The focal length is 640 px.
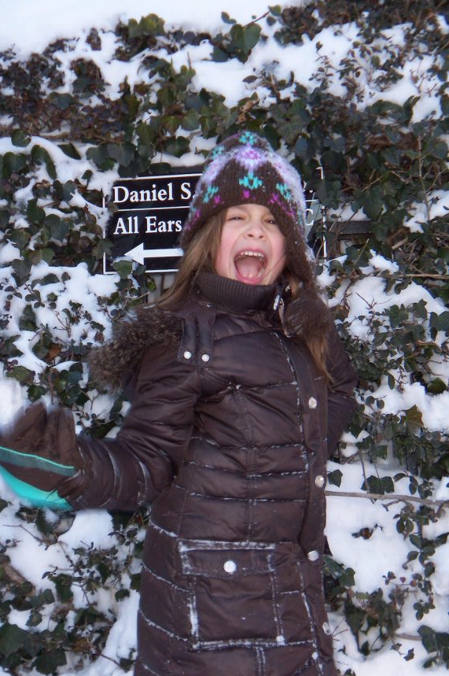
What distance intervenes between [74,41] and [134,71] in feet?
0.92

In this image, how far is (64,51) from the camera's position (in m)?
2.60

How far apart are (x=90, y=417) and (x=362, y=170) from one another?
1.44 metres

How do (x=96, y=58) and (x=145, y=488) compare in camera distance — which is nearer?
(x=145, y=488)

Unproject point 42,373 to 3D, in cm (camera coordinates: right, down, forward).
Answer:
(-70, 14, 249)

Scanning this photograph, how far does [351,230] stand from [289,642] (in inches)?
61.5

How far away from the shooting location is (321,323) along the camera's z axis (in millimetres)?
1858

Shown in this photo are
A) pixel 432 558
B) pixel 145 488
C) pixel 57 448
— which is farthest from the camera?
pixel 432 558

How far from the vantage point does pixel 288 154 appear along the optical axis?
2521 millimetres

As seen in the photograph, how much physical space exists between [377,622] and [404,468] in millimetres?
569

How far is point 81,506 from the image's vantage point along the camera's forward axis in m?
1.43

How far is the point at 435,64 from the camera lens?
8.16ft

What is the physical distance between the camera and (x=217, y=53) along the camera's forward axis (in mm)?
2532

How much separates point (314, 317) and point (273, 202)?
1.17 ft

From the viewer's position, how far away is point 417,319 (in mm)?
2434

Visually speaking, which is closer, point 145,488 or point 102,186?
point 145,488

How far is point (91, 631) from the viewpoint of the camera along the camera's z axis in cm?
247

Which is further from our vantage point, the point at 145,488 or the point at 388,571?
the point at 388,571

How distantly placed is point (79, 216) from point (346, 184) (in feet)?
3.51

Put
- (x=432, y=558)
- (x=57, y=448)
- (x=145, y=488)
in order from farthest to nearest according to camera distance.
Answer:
(x=432, y=558) > (x=145, y=488) > (x=57, y=448)

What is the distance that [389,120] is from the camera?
251 centimetres

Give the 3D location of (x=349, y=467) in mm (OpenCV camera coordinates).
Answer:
(482, 497, 2487)

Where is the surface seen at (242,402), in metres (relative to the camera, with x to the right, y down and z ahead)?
(0.05, 0.17, 1.66)
